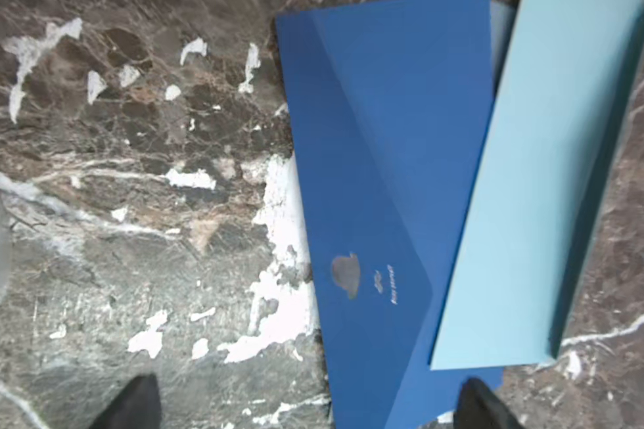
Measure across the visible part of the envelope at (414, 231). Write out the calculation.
Physical size ≈ 21.7 cm
Edge pixels: (381, 0), (441, 413)
Size in the image = sqrt((441 - 381)^2 + (413 - 0)^2) = 417 px
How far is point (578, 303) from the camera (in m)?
0.295
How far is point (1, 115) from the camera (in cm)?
16.1
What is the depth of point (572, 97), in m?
0.254
